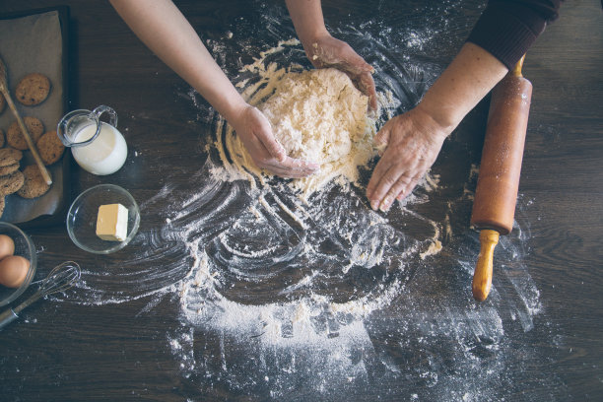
The crumbly dough near (321,123) — depth? In mm, please. Just the number.
658
How far away does the wooden rolling pin near (501,170) sit from the point where this was shot? In mm, please. Just the number.
628
Give the depth of the chocolate chip cookie near (33,90) relative to the camera. In mm, please. Just the number.
708
